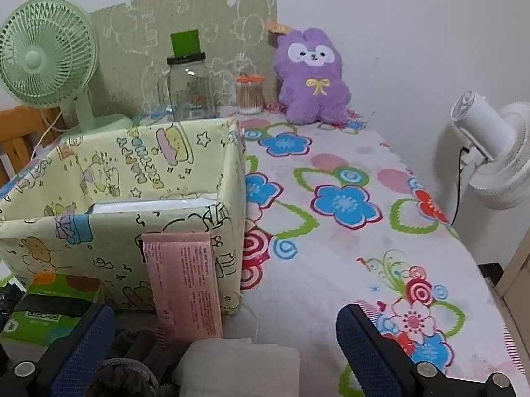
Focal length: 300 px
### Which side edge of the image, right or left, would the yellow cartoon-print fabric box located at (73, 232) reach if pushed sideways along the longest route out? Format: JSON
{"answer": "right"}

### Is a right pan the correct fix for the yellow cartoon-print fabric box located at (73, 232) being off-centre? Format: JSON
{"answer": "no"}

